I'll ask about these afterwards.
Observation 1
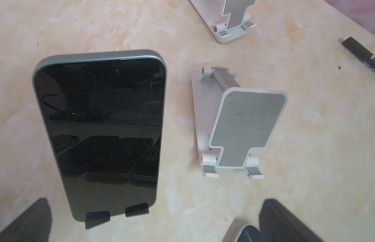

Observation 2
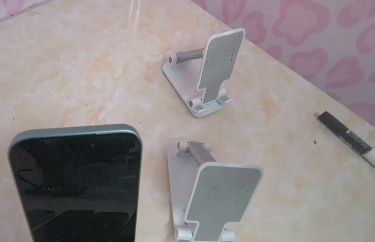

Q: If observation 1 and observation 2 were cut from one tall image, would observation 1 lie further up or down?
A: Down.
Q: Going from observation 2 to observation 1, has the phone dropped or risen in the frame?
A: Risen.
